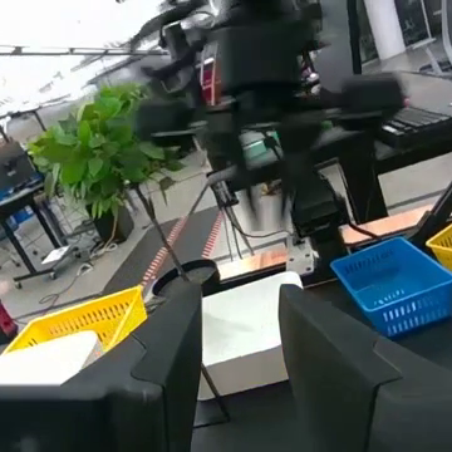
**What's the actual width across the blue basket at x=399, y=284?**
5 inches

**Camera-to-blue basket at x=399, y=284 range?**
23 inches

